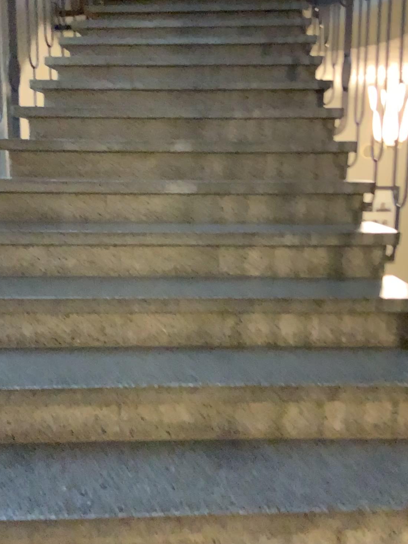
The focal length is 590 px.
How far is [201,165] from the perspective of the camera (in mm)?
2608

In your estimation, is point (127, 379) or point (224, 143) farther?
point (224, 143)

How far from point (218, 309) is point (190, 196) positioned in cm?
71

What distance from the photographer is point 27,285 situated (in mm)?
2016

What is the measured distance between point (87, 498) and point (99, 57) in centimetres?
279

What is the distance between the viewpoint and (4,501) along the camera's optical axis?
4.24ft

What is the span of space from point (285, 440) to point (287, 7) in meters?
3.63

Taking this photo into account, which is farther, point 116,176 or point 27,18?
point 27,18

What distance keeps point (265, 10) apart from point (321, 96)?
161 cm

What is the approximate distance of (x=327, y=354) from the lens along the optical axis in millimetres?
1760

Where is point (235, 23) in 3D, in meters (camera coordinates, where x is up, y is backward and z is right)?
(1.69, -3.97, 0.21)

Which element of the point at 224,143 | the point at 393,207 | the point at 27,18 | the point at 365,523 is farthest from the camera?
the point at 27,18

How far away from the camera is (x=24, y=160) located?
8.60ft

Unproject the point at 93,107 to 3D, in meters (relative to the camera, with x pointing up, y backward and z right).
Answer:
(0.83, -2.95, -0.56)

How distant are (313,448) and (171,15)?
3531 mm

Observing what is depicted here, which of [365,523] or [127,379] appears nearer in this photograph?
[365,523]

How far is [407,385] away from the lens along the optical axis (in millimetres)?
1567

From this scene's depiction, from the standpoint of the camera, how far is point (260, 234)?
83.7 inches

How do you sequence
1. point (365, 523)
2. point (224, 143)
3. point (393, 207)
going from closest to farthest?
point (365, 523)
point (393, 207)
point (224, 143)

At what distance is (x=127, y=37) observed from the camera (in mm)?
3737

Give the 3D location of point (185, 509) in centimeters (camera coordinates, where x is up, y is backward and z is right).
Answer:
(-52, -130, -4)

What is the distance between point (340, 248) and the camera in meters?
2.07

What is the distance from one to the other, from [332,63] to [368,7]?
1.88ft
